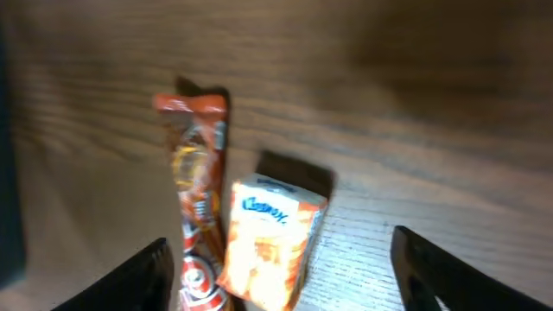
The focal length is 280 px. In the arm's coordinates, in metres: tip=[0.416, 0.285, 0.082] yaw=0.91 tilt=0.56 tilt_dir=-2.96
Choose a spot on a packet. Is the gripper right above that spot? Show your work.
Packet: pixel (277, 210)
Where the gripper would land: (322, 212)
Error right in the image ≈ -0.023 m
Error up in the image ≈ 0.001 m
Image right, in the arm's axes = (cos(yaw), sin(yaw)) = (cos(0.91), sin(0.91)) = (0.614, 0.790)
Image up, in the arm's axes = (-sin(yaw), cos(yaw)) = (-0.790, 0.614)
Move = error right · image right + error up · image up = -0.023 · (0.614, 0.790) + 0.001 · (-0.790, 0.614) = (-0.015, -0.018) m
Goal = tip + move = (0.416, 0.285) + (-0.015, -0.018) = (0.401, 0.267) m
Length of the move = √((-0.015)² + (-0.018)²) = 0.023 m
Lined up (within 0.02 m)? 0.023 ≥ 0.02, so no
